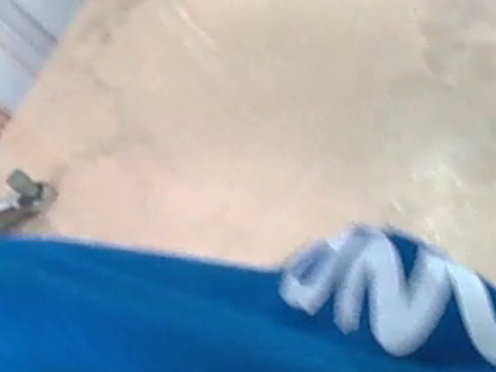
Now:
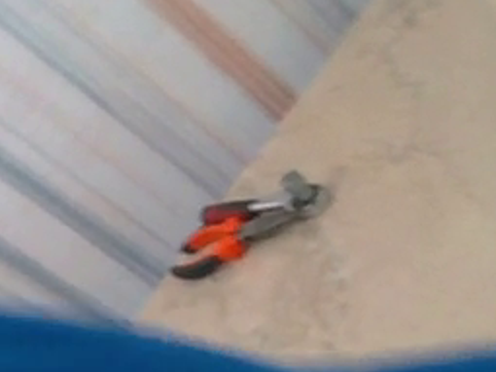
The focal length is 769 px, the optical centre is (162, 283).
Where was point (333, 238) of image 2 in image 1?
[61, 226]
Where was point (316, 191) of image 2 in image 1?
[41, 188]
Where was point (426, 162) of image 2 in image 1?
[133, 149]
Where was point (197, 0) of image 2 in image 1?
out of view
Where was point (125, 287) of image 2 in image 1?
out of view
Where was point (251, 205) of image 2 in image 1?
out of view
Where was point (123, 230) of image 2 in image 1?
out of view
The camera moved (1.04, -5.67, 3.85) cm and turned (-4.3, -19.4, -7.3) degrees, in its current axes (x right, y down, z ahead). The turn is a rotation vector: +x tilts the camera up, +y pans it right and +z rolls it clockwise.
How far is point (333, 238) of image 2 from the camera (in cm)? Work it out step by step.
In image 1: (61, 226)
Lens distortion: small
Without the rotation = (61, 226) rotated by (4.3, 19.4, 7.3) degrees = (336, 170)
Shift in y = 170 − 238 = -68 px
Pixels from centre = 170 − 283 = -113 px
Depth = (focal length × move down − pixels from centre × move ahead) ÷ shift = (769 × (-5.67) − (-113) × 3.85) ÷ (-68) = (-4360.23 − (-435.05)) ÷ (-68) = -3925.18 ÷ (-68) = 57.7 cm
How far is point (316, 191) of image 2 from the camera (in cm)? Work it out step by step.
In image 1: (41, 188)
Lens distortion: small
Without the rotation = (41, 188) rotated by (4.3, 19.4, 7.3) degrees = (321, 129)
Shift in y = 129 − 191 = -62 px
Pixels from centre = 129 − 283 = -154 px
Depth = (focal length × move down − pixels from centre × move ahead) ÷ shift = (769 × (-5.67) − (-154) × 3.85) ÷ (-62) = (-4360.23 − (-592.9)) ÷ (-62) = -3767.33 ÷ (-62) = 60.8 cm
